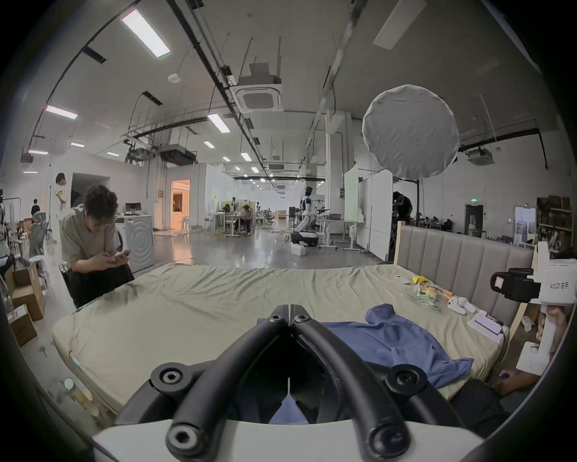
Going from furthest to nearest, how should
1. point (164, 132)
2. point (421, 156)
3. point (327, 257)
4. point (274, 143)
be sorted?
1. point (274, 143)
2. point (164, 132)
3. point (327, 257)
4. point (421, 156)

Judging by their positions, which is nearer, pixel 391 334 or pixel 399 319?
pixel 391 334

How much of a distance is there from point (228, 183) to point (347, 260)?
22.005ft

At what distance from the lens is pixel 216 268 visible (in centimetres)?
117.3

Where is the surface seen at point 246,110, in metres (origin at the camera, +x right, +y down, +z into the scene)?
(-0.972, -2.775, 3.219)

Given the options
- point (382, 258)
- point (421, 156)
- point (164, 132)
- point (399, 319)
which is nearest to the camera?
point (399, 319)

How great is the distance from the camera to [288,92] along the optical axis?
470.3cm

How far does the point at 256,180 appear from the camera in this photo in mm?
7708

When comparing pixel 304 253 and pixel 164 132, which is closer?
pixel 304 253

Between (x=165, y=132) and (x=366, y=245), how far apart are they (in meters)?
9.000

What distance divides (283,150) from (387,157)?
7842mm

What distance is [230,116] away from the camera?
4.115 meters

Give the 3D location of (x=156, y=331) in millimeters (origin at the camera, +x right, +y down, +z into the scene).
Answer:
(-477, 360, 425)

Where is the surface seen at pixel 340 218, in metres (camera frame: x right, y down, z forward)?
(1.511, -0.396, 4.822)

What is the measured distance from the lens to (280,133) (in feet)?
24.385

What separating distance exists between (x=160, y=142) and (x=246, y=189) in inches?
188.59

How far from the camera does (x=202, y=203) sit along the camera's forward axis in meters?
6.601

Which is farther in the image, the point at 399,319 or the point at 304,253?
the point at 304,253

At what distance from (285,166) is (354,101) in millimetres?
4526

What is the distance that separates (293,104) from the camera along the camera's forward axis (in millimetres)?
5382

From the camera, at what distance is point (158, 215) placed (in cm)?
610.0

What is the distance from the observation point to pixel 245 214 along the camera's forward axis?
612.7 cm

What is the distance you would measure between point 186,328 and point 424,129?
1844 mm
